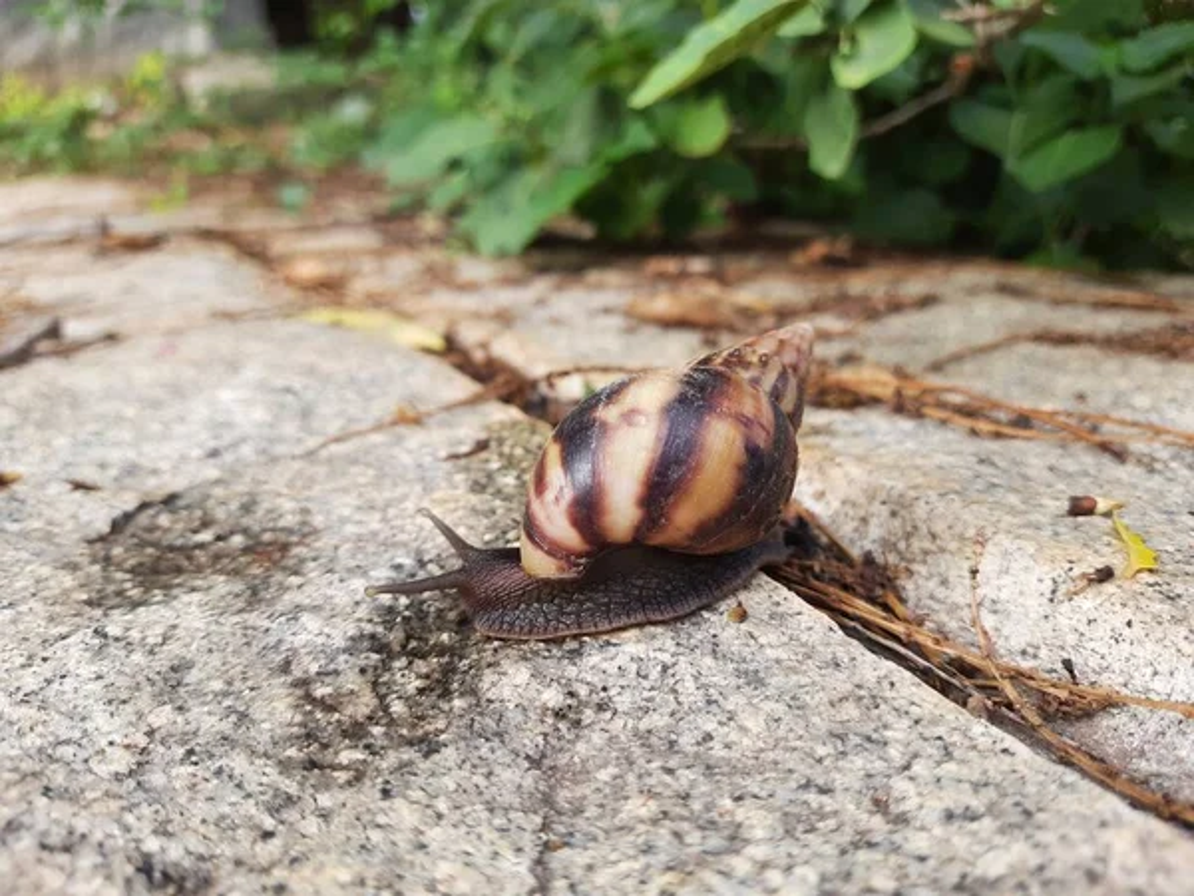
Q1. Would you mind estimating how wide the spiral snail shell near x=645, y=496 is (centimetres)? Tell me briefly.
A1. That'd be about 4.7 centimeters.

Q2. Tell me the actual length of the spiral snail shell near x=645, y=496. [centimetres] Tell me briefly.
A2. Best guess, 8.4 centimeters.

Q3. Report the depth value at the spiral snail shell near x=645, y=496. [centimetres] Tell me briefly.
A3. Somewhere near 32.7 centimeters.

